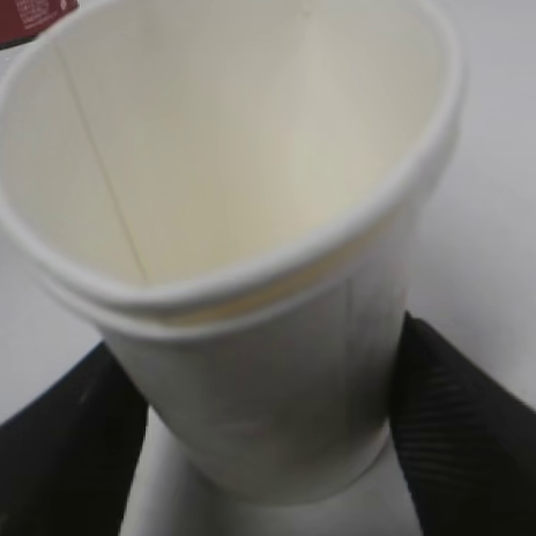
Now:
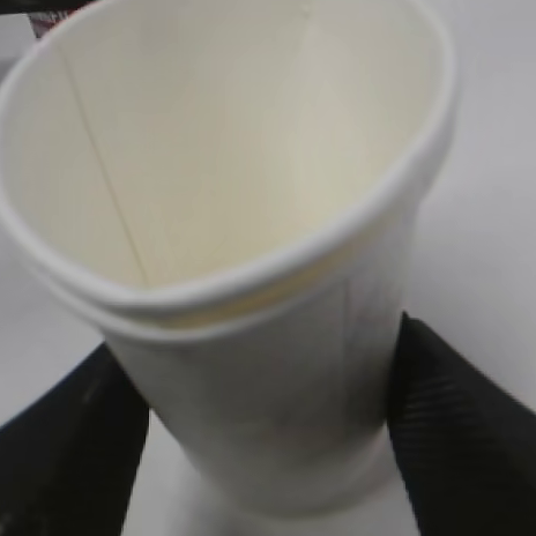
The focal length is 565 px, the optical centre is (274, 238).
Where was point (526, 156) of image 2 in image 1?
[474, 92]
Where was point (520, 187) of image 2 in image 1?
[469, 123]
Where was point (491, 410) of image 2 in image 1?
on the gripper
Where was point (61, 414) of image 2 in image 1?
on the gripper
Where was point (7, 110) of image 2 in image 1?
moved
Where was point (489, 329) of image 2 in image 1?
[443, 263]
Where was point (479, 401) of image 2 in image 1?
on the gripper
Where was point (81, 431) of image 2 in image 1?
on the gripper
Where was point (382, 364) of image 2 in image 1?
on the gripper
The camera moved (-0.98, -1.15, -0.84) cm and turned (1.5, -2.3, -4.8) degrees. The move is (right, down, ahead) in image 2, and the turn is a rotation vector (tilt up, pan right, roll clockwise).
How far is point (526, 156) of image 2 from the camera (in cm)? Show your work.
In image 1: (474, 92)
Lens distortion: small
With the camera's turn undone = (474, 92) rotated by (-1.5, 2.3, 4.8) degrees = (510, 124)
Parallax in y = 124 - 156 = -32 px
Pixels from centre = 124 - 238 = -114 px
Depth = (focal length * move down - pixels from centre * move ahead) / parallax = (565 * (-1.15) - (-114) * (-0.84)) / (-32) = (-649.75 - 95.76) / (-32) = -745.51 / (-32) = 23.3 cm
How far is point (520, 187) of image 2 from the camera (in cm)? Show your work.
In image 1: (469, 123)
Lens distortion: small
With the camera's turn undone = (469, 123) rotated by (-1.5, 2.3, 4.8) degrees = (502, 155)
Parallax in y = 155 - 187 = -32 px
Pixels from centre = 155 - 238 = -83 px
Depth = (focal length * move down - pixels from centre * move ahead) / parallax = (565 * (-1.15) - (-83) * (-0.84)) / (-32) = (-649.75 - 69.72) / (-32) = -719.47 / (-32) = 22.5 cm
